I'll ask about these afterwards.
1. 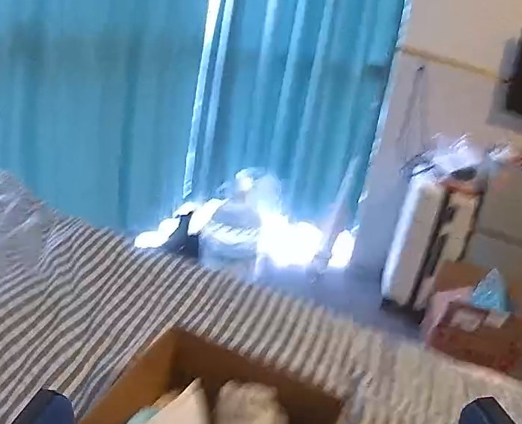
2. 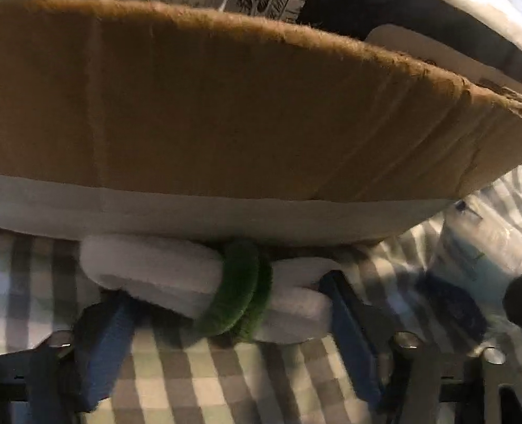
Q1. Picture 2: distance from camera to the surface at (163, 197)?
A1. 0.07 m

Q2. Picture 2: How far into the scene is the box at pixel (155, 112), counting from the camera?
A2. 0.05 m

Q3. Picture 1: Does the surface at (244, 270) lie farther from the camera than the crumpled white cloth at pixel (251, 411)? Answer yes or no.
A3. yes

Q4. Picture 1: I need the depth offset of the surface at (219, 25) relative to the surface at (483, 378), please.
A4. 1.62 m

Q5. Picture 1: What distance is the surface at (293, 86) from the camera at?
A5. 2.34 m

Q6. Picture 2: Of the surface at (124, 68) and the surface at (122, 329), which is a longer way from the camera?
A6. the surface at (122, 329)

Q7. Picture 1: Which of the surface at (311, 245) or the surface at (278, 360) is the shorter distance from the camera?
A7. the surface at (278, 360)

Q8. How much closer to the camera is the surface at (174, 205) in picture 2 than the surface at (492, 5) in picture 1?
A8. 1.75 m

